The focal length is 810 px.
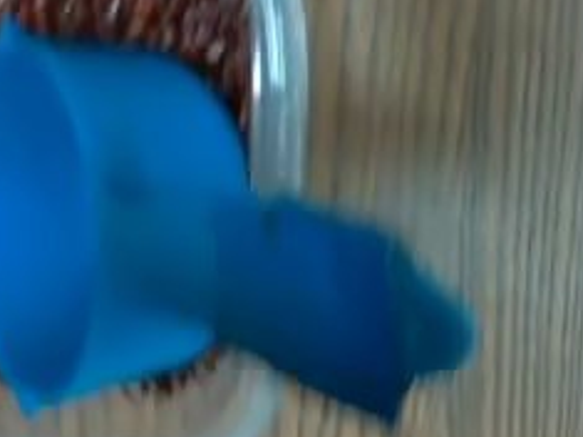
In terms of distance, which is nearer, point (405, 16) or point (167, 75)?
point (167, 75)

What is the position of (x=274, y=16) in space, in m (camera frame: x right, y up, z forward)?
(-0.004, 0.046, 0.180)

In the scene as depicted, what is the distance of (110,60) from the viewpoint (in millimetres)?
191

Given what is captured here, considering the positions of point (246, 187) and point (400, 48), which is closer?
point (246, 187)

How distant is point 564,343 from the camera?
10.57 inches

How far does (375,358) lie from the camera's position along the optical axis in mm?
99

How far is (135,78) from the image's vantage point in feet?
0.616

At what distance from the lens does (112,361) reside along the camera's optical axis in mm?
178

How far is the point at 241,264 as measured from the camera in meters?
0.118

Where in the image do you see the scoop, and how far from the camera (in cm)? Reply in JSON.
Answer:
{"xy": [102, 229], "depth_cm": 16.1}

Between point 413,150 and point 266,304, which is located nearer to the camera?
point 266,304

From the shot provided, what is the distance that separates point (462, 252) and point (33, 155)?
0.137 meters

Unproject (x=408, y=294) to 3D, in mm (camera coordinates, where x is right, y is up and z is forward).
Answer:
(14, -9, 94)

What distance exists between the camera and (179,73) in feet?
0.659

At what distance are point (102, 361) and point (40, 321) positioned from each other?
0.043m

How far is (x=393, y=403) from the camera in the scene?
0.324 ft

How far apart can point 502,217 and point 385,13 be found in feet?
0.246
